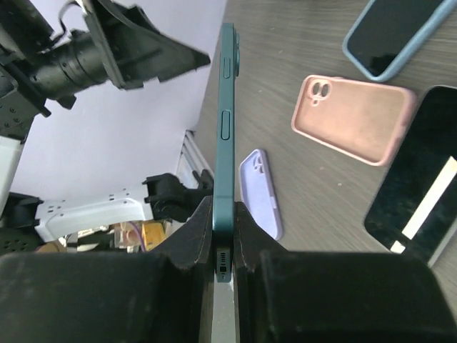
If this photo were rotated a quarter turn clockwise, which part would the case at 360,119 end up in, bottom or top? bottom
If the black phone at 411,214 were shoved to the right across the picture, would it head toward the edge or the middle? the edge
